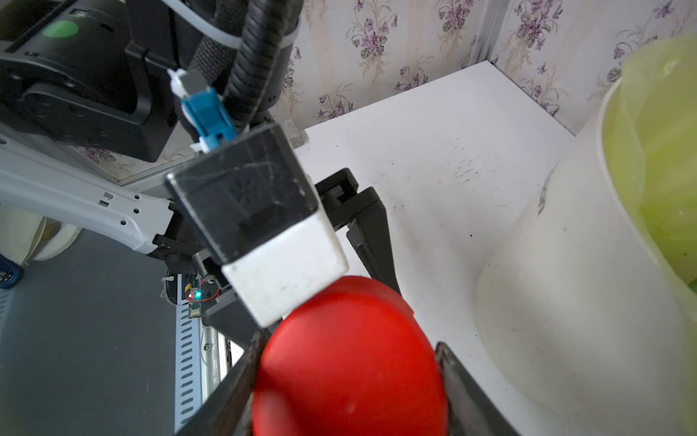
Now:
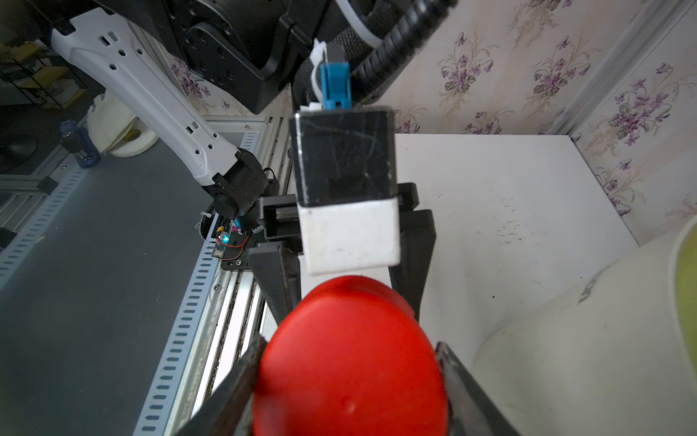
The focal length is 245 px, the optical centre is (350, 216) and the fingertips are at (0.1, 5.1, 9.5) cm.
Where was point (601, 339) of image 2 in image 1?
[567, 242]
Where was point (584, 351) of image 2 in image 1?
[557, 258]
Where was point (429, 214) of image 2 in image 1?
[372, 192]
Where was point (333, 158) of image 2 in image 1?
[232, 202]
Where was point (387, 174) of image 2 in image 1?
[299, 192]
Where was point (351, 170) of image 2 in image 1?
[259, 205]
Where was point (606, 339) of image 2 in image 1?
[571, 240]
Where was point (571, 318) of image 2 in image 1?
[539, 231]
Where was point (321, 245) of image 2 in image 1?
[261, 294]
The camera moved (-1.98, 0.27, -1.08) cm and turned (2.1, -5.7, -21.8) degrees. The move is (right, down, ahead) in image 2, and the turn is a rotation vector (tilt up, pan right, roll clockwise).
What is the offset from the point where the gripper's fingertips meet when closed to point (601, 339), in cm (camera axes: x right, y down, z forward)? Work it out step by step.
Match in image 1: (567, 242)
Lens distortion: small
With the camera's turn undone = (567, 242) rotated by (-2.1, 5.7, 21.8) degrees = (586, 346)
Parallax in x = 586 - 601 = -15 px
Pixels from centre = 586 - 350 = 236 px
Depth = (focal length · move right - pixels from centre · move ahead) / parallax = (245 · (-1.98) - 236 · (-1.08)) / (-15) = (-485.1 - (-254.88)) / (-15) = -230.22 / (-15) = 15.3 cm
Right of the camera ≈ 15.7 cm
Down from the camera ≈ 7.2 cm
From the fingertips = (right, down, depth) - fingertips = (15.7, 7.2, 15.3) - (0.1, 5.1, 9.5) = (15.6, 2.1, 5.8) cm
Between the fingers? no
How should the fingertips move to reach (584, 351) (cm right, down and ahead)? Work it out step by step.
Match in image 1: (557, 258)
Lens distortion: small
With the camera's turn undone = (557, 258) rotated by (-2.1, 5.7, 21.8) degrees = (569, 358)
Parallax in x = 569 - 584 = -15 px
Pixels from centre = 569 - 350 = 219 px
Depth = (focal length · move right - pixels from centre · move ahead) / parallax = (245 · (-1.98) - 219 · (-1.08)) / (-15) = (-485.1 - (-236.52)) / (-15) = -248.58 / (-15) = 16.6 cm
Right of the camera ≈ 15.9 cm
Down from the camera ≈ 8.6 cm
From the fingertips = (right, down, depth) - fingertips = (15.9, 8.6, 16.6) - (0.1, 5.1, 9.5) = (15.8, 3.5, 7.1) cm
Between the fingers? no
